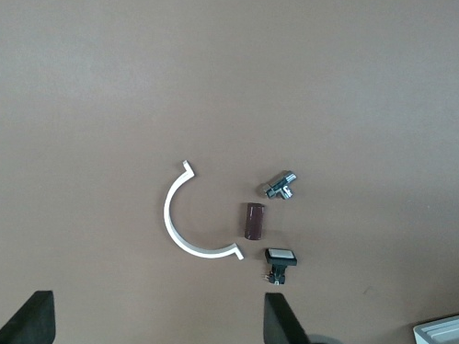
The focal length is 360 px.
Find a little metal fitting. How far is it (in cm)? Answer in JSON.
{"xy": [277, 188], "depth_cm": 61.1}
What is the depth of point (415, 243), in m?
0.641
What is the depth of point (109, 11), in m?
0.588
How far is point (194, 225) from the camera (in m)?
0.644
